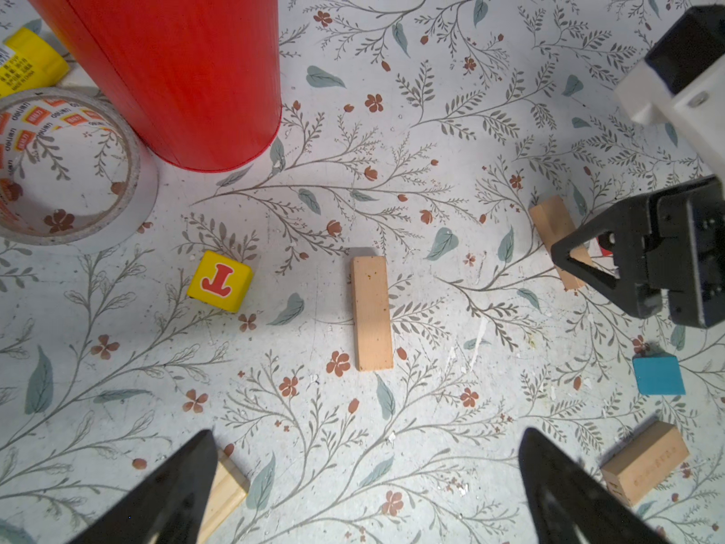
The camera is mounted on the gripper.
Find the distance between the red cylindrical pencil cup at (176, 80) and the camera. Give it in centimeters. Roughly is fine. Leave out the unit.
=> 15
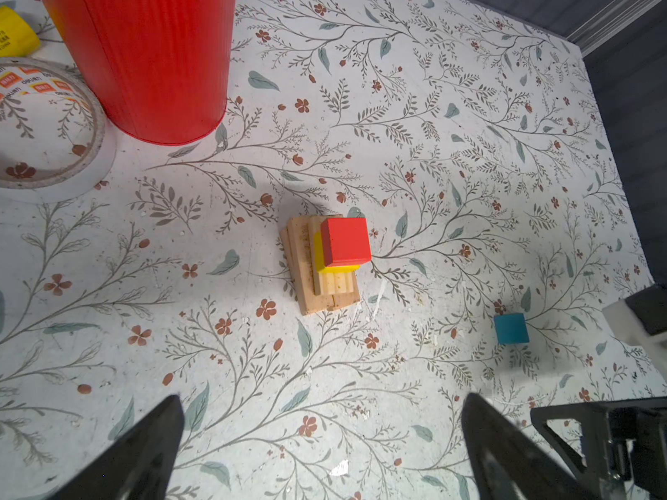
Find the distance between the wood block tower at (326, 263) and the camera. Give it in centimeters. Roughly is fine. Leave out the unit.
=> 20
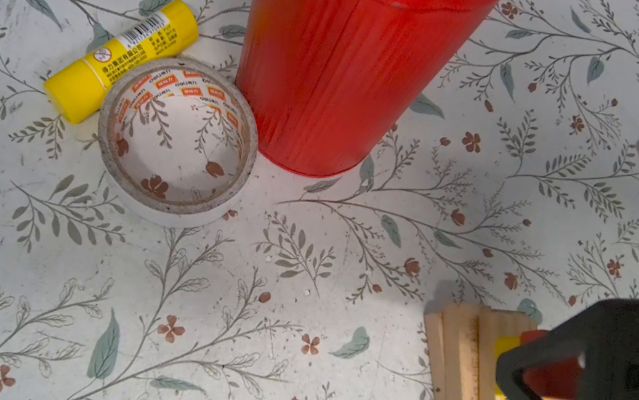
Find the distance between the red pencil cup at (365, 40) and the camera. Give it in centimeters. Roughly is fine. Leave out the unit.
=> 18
